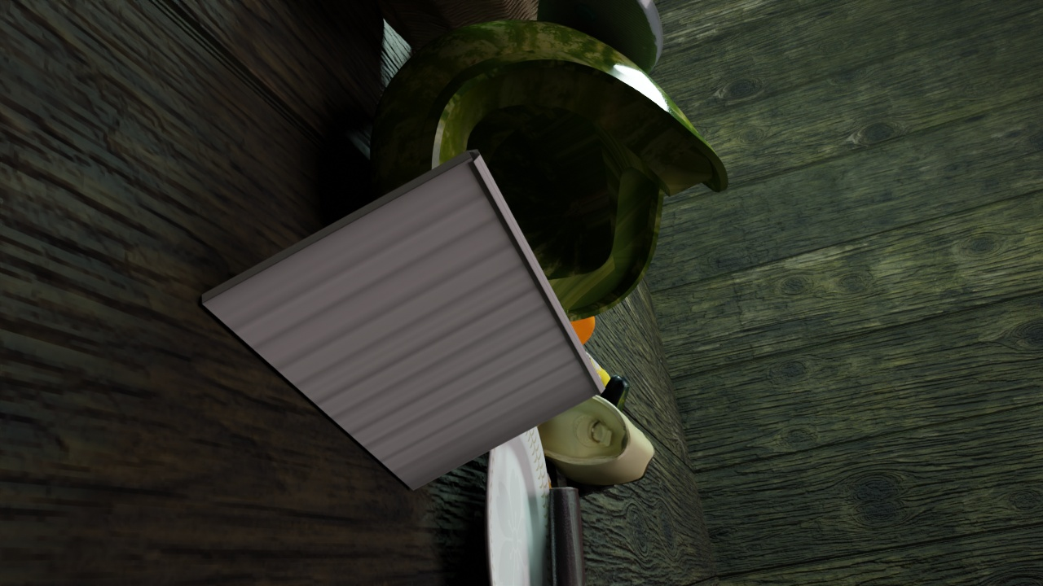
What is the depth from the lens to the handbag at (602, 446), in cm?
79.7
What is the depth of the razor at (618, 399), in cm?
90.1
